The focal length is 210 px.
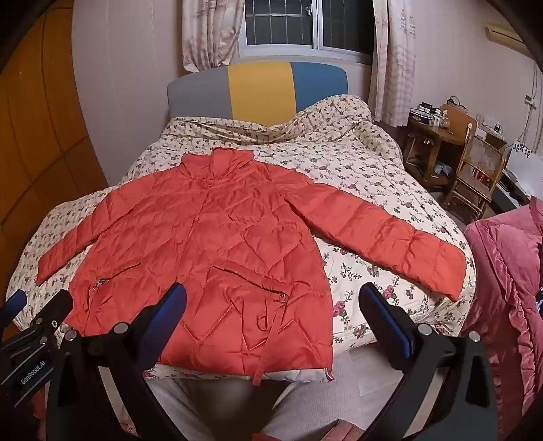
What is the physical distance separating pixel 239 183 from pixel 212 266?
26.9cm

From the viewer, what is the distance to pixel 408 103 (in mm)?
1216

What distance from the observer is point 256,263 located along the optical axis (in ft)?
1.117

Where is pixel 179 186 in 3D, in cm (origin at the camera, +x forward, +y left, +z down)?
(50.2, 23.6, -10.8)

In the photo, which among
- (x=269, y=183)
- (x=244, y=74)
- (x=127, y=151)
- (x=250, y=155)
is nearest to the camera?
(x=269, y=183)

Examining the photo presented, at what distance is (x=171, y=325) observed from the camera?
0.092 m

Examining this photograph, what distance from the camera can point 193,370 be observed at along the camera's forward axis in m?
0.201

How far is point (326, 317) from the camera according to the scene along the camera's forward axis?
0.858ft

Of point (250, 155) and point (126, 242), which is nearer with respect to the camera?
point (126, 242)

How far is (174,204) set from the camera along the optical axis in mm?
428

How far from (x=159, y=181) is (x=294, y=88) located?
1.039 m

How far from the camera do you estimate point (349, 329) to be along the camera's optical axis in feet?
0.854

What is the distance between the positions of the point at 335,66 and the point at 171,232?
147.8 cm

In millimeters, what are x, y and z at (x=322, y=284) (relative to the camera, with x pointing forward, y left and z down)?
(306, -80, 87)

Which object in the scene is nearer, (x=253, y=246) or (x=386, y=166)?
(x=253, y=246)

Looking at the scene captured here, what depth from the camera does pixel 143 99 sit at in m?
1.174

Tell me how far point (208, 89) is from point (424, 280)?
1.348 metres
